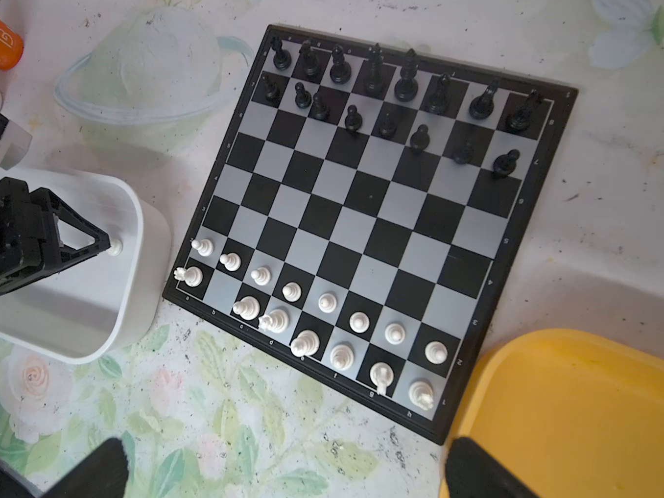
Lining up with the black chessmen @ [405, 88] — what's the left/right and up/down move for the gripper? Give it in inches. Return JSON. Use signs: + is right and down.
Answer:
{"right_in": 4.2, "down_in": -3.5}
In gripper-forward terms, how far away is the black chessmen @ [405, 88] from the tips? Give it in inches. Return JSON.
Answer:
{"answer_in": 10.2}
What's the approach-axis offset to the board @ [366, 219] from the fingertips? Give it in inches. Return JSON.
Answer:
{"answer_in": 8.5}
How far ahead along the tool axis is the yellow tray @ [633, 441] from the TCP? Give it in inches. Return JSON.
Answer:
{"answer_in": 3.7}
Gripper needs to go left or right to reach the yellow tray? Return JSON.
Answer:
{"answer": "right"}
